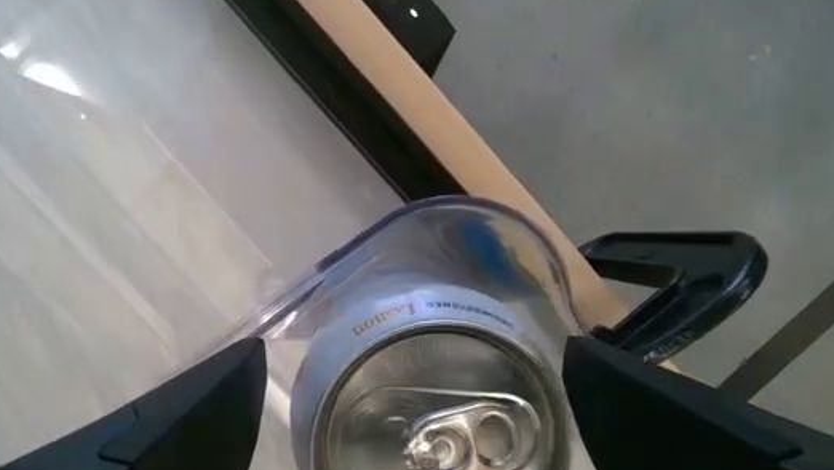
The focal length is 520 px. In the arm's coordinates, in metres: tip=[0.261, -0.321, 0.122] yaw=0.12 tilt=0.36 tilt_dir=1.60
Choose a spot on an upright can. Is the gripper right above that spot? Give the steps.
Upright can: at (430, 432)
Going straight down, the gripper lands at: (423, 356)
Error right in the picture ~ -0.001 m
Error up in the picture ~ -0.010 m
Picture right, in the arm's axes = (cos(yaw), sin(yaw)) = (cos(0.12), sin(0.12)) = (0.993, 0.120)
Picture up, in the arm's axes = (-sin(yaw), cos(yaw)) = (-0.120, 0.993)
Move = error right * picture right + error up * picture up = -0.001 * (0.993, 0.120) + (-0.010) * (-0.120, 0.993) = (0.000, -0.010) m
Target = tip + move = (0.261, -0.321) + (0.000, -0.010) = (0.261, -0.331) m
Distance to move = sqrt(0.000**2 + (-0.010)**2) = 0.010 m
Lined up (within 0.02 m)? 0.010 < 0.02, so yes
